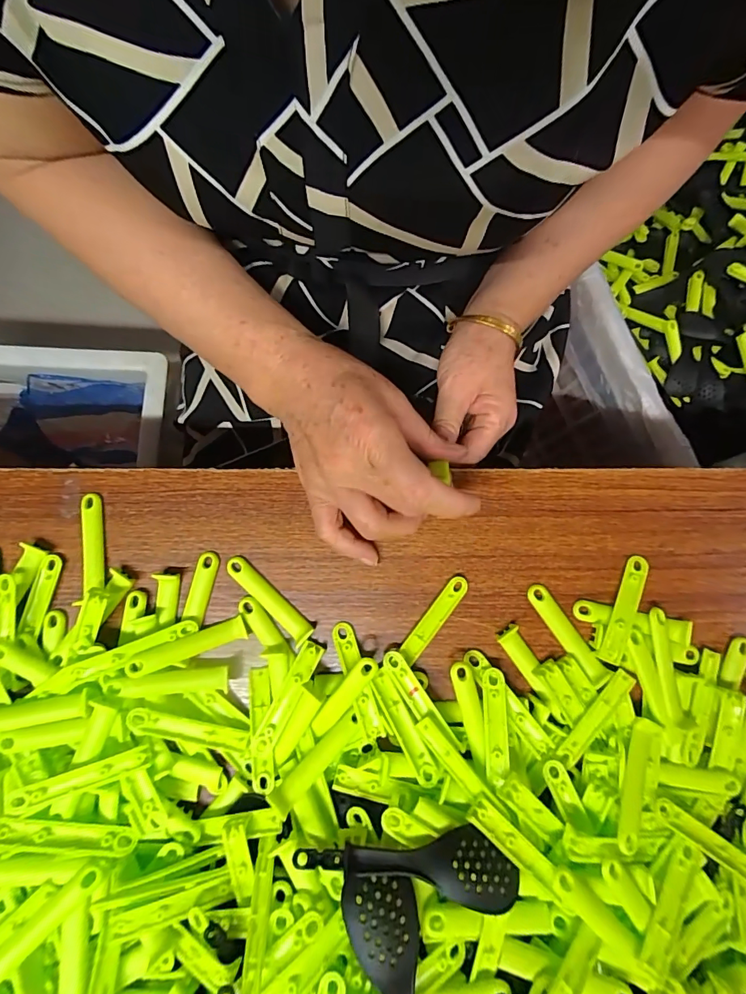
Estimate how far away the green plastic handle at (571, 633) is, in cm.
30.4
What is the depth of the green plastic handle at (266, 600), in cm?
30.3
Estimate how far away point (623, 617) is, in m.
0.300
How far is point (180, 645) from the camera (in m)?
0.284
